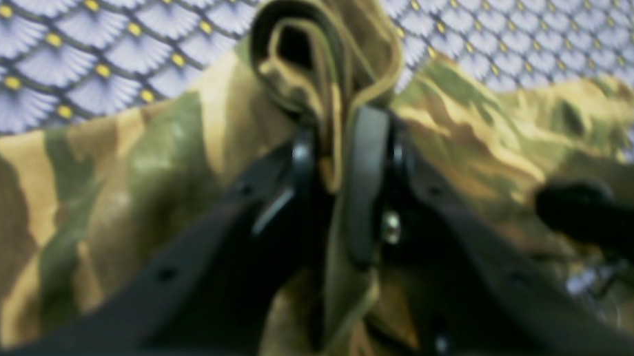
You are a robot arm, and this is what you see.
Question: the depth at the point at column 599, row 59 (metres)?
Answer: 0.310m

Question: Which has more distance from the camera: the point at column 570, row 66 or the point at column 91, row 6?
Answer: the point at column 570, row 66

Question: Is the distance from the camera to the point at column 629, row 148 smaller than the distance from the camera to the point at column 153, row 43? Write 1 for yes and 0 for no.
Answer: 0

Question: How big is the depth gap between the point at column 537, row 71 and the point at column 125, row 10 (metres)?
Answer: 0.079m

